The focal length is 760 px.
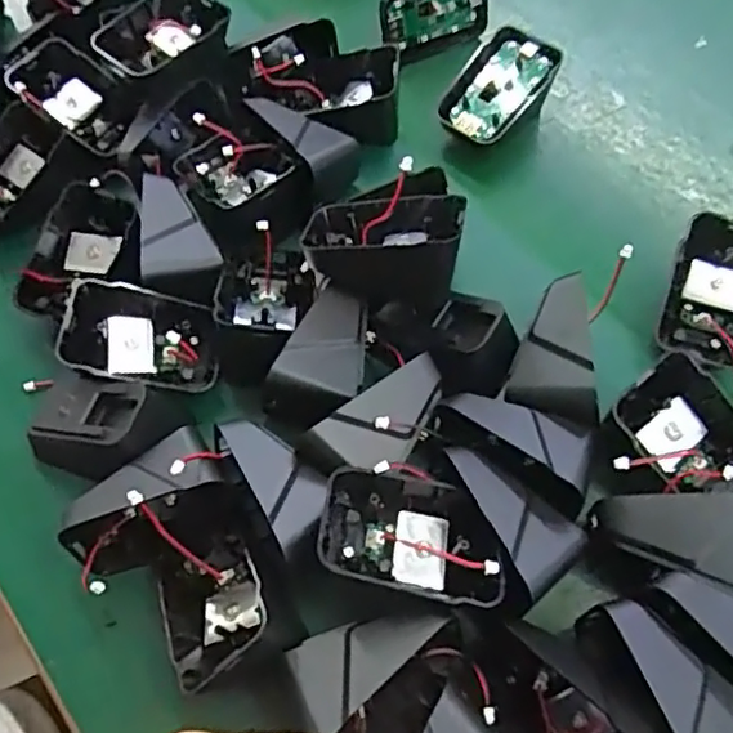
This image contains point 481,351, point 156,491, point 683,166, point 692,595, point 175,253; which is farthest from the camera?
point 683,166

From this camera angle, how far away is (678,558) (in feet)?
0.91

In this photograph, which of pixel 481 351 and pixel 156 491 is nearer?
pixel 156 491

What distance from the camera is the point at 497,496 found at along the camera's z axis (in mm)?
289

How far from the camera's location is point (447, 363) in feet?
1.07

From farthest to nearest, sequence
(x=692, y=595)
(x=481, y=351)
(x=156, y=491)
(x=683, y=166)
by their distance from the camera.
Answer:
(x=683, y=166), (x=481, y=351), (x=156, y=491), (x=692, y=595)

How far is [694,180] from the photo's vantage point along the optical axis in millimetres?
424

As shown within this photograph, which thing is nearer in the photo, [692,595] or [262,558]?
[692,595]

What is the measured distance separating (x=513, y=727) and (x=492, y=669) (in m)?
0.02

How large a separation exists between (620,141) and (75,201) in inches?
11.80

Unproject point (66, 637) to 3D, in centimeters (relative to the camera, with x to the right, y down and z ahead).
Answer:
(-12.3, 11.1, 31.2)

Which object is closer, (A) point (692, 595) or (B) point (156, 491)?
(A) point (692, 595)

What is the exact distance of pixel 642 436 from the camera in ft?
1.04

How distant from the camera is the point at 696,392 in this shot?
317 millimetres

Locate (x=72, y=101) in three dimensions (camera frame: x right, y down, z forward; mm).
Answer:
(-168, -151, 436)

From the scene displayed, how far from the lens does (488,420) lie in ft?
1.00

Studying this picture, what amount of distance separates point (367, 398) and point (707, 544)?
5.40 inches

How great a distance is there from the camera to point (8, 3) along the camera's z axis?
1.628 ft

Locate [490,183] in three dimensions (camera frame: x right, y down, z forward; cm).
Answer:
(7.0, -10.4, 43.5)

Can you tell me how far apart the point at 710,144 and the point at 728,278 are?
0.379 ft

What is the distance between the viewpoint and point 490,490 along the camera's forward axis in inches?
11.40

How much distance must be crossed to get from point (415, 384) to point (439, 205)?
0.08 meters

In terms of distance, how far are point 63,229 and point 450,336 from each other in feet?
0.67
